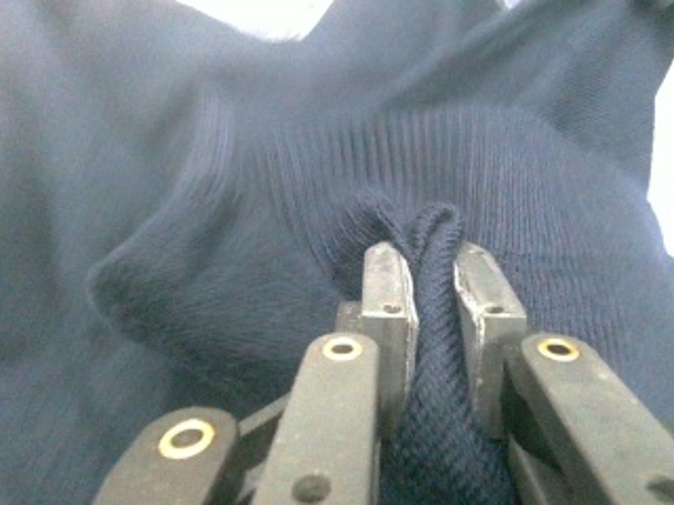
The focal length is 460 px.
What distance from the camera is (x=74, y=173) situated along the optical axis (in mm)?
183

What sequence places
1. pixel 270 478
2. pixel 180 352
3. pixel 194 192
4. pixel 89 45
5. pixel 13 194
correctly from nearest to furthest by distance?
1. pixel 270 478
2. pixel 180 352
3. pixel 194 192
4. pixel 13 194
5. pixel 89 45

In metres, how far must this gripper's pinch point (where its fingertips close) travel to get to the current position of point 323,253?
0.034

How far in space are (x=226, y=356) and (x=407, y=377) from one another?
0.051 m

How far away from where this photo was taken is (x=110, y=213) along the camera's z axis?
17.5 centimetres

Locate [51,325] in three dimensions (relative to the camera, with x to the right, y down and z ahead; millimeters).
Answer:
(-93, 24, 158)

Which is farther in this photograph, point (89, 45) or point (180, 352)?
point (89, 45)

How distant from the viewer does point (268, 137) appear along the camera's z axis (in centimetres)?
16.8

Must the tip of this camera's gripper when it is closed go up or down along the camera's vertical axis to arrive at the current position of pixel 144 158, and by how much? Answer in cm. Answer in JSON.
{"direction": "up", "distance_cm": 4.4}

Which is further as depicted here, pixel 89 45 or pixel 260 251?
pixel 89 45

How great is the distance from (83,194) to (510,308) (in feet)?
0.536

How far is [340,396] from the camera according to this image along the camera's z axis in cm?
6.3

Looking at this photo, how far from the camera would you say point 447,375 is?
82mm

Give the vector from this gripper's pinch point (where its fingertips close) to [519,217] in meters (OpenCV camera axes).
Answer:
(0.036, -0.018, 0.024)

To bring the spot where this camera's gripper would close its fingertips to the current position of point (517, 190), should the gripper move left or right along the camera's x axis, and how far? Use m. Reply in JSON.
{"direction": "right", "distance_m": 0.039}

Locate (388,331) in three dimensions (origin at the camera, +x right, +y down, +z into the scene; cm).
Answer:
(0.9, 1.3, 7.8)

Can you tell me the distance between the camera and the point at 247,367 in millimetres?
112

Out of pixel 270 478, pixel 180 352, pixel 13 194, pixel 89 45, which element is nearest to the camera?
pixel 270 478

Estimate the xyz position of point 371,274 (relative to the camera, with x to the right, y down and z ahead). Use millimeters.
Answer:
(7, 5, 93)

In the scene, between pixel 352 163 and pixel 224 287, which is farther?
pixel 352 163

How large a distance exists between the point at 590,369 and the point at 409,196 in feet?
0.281

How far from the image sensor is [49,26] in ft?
0.722

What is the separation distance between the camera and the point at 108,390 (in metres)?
0.137

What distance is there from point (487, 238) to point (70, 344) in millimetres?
134

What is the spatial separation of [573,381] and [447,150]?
105mm

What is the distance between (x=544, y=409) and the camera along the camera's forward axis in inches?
2.35

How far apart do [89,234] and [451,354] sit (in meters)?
0.143
